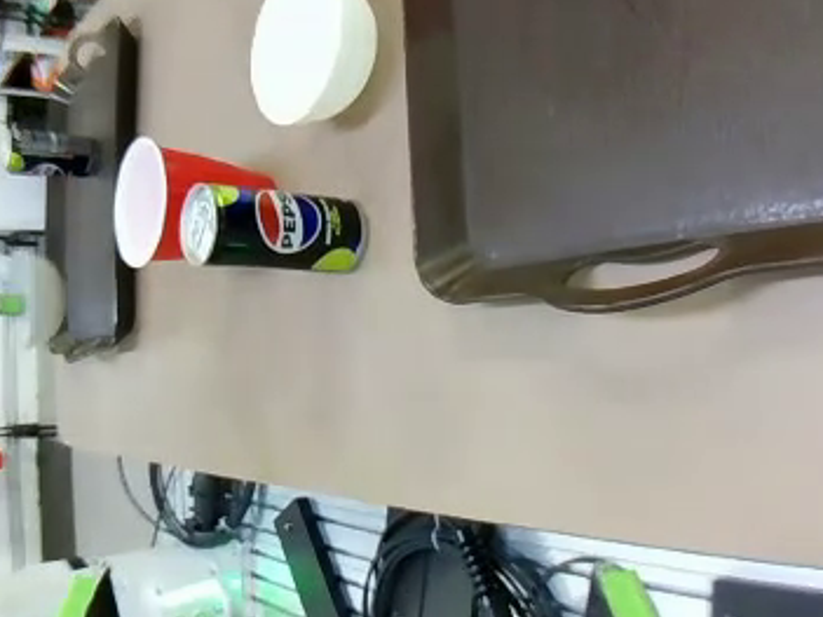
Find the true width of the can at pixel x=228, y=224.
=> 4.8 cm
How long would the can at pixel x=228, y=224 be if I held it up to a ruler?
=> 12.5 cm
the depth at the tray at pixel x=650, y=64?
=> 37.5 cm
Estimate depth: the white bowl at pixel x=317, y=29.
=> 53.0 cm
